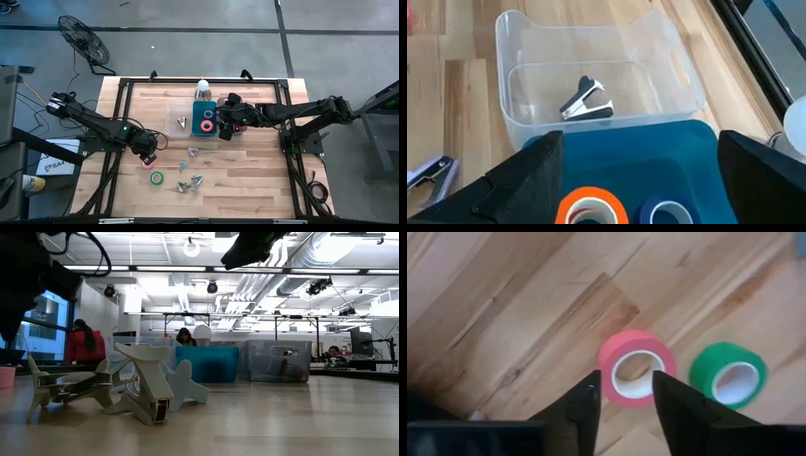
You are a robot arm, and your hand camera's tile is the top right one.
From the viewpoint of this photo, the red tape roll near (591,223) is thirty-one centimetres away.
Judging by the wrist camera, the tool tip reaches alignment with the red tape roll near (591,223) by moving down.
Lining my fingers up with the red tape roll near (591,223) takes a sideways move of three centimetres to the left.
